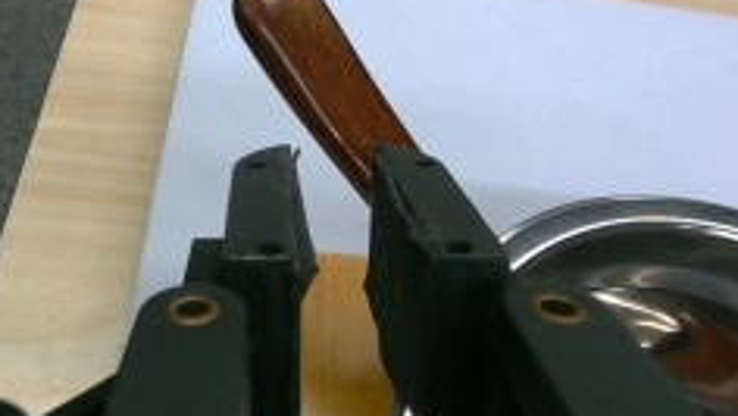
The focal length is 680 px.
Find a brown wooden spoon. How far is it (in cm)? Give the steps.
Position in the image: (314, 67)
Edge pixels: (289, 104), (357, 59)
Size in pixels = √((357 - 289)² + (104 - 59)²) = 82 px
True size ≈ 1.2 cm
Depth = focal length × true size / size in pixels = 680 × 1.2 / 82 = 10.0 cm
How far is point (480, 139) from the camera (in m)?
0.21
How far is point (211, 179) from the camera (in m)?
0.19
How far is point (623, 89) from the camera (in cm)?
23.5
